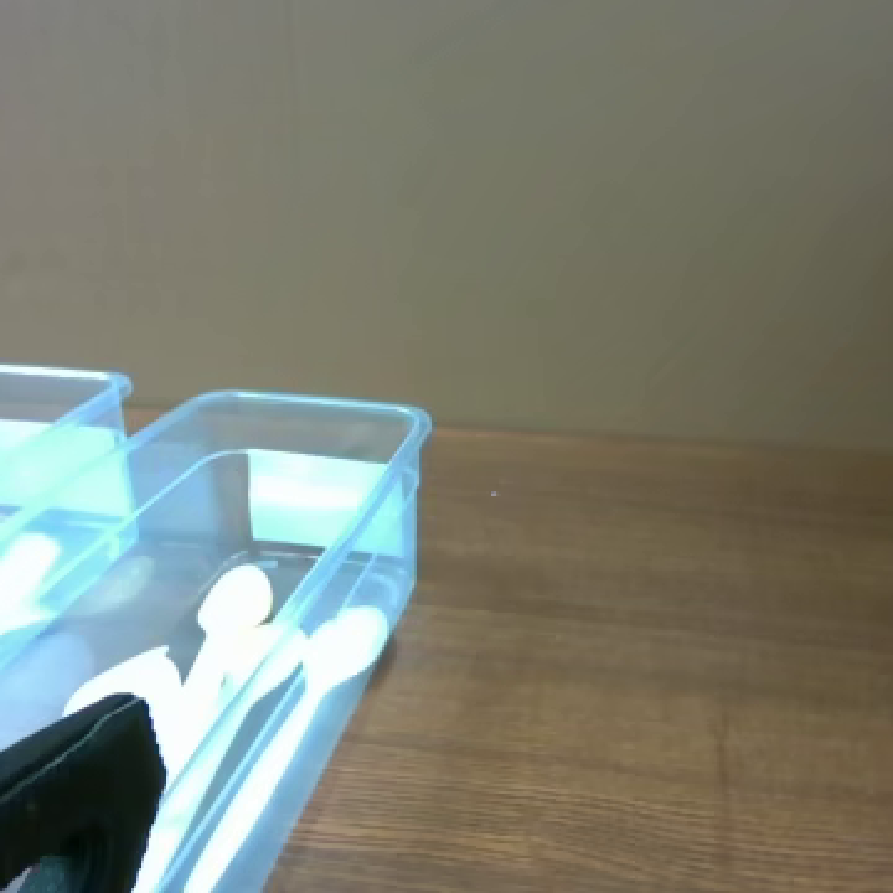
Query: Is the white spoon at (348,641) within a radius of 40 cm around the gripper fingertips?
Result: Yes.
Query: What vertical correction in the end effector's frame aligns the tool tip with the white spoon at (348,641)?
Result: 17.3 cm down.
